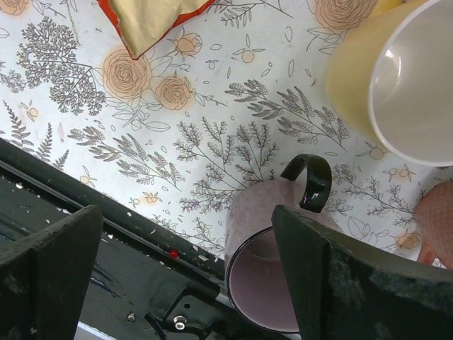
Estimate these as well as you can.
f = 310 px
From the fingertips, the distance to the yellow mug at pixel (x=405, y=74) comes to 20.1 cm.
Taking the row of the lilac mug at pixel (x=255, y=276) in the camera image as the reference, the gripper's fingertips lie above it.
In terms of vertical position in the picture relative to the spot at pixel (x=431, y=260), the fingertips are further up.
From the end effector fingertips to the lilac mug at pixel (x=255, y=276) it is 13.6 cm.
